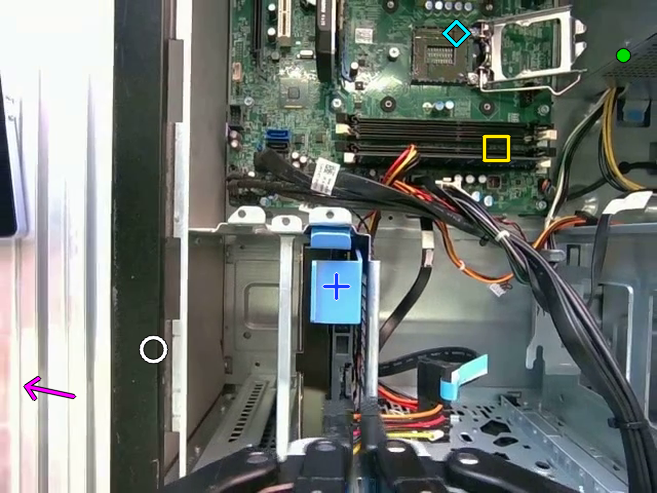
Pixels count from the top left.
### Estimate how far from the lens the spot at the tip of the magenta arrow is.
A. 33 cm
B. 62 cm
A. 33 cm

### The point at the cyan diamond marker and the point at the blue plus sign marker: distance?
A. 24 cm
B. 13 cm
A. 24 cm

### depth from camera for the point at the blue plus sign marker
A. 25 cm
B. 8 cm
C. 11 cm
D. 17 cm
D. 17 cm

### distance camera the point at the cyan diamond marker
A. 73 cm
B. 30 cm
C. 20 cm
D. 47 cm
B. 30 cm

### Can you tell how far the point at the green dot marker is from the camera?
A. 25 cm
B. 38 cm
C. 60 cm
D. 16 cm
A. 25 cm

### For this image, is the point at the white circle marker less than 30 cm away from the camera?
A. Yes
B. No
A. Yes

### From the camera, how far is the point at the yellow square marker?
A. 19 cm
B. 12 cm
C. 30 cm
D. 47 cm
C. 30 cm

